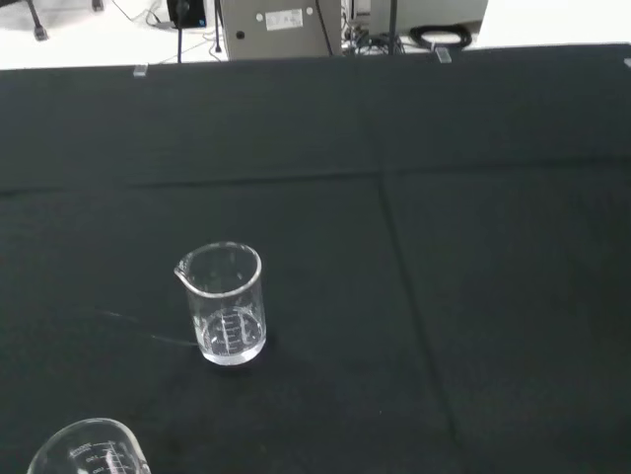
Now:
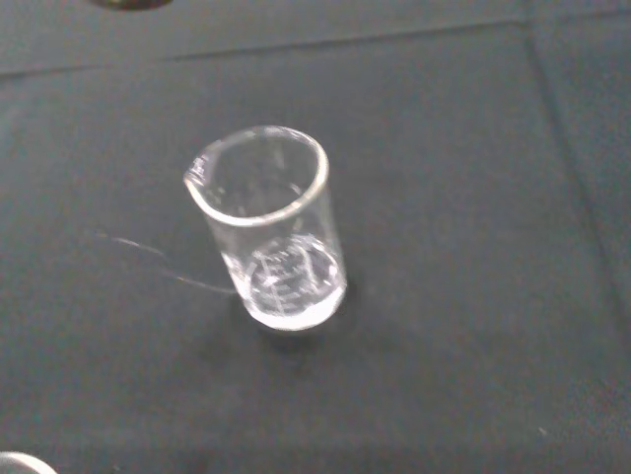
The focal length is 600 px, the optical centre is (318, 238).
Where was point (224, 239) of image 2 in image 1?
[194, 306]
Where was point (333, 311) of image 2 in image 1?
[257, 354]
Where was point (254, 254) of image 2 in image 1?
[213, 316]
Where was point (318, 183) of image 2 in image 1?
[256, 275]
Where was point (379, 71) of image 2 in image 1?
[284, 200]
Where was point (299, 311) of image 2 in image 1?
[239, 352]
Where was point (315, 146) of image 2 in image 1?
[255, 254]
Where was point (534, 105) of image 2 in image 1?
[382, 227]
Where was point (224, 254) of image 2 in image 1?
[194, 316]
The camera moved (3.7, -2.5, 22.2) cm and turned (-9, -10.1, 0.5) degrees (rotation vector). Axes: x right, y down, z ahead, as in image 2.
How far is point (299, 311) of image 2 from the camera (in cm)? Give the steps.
Same point in image 1: (239, 352)
Lens distortion: small
Corrected for the turn = (239, 352) rotated by (9, 10.1, -0.5) degrees = (346, 256)
Parallax in y = 256 - 311 = -55 px
Pixels from centre = 256 - 238 = 18 px
Depth = (focal length · move down - pixels from centre · move ahead) / parallax = (600 · (-2.5) - 18 · 22.2) / (-55) = (-1500 - 399.6) / (-55) = -1899.6 / (-55) = 34.5 cm
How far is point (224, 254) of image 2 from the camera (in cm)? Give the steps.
Same point in image 1: (194, 316)
Lens distortion: small
Corrected for the turn = (194, 316) rotated by (9, 10.1, -0.5) degrees = (302, 221)
Parallax in x = 302 - 224 = 78 px
Pixels from centre = 302 - 318 = -16 px
Depth = (focal length · move right - pixels from centre · move ahead) / parallax = (600 · 3.7 - (-16) · 22.2) / 78 = (2220 - (-355.2)) / 78 = 2575.2 / 78 = 33.0 cm
